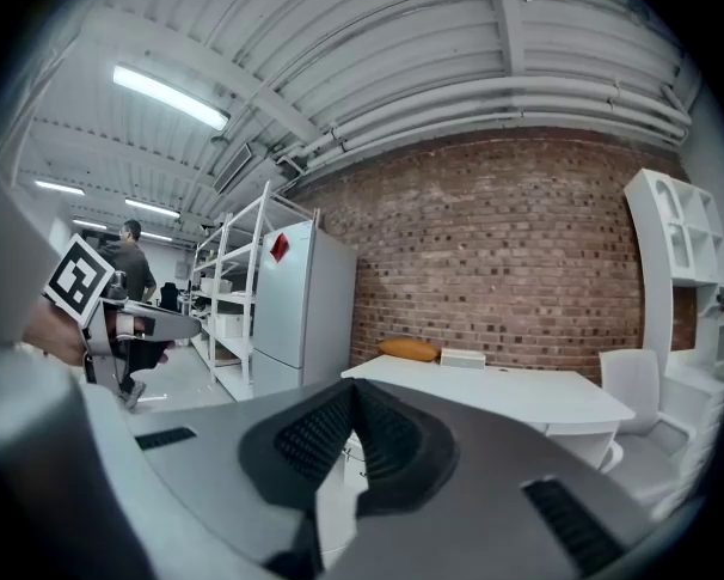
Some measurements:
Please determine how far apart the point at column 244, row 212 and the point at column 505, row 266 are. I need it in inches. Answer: 87.8 inches
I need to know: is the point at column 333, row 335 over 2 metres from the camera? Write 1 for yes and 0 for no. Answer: 0
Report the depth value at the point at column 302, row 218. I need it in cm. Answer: 166.5 centimetres
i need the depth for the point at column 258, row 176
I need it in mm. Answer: 1953 millimetres
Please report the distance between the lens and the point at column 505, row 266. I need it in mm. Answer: 986 millimetres
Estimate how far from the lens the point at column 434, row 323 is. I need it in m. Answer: 1.182 metres
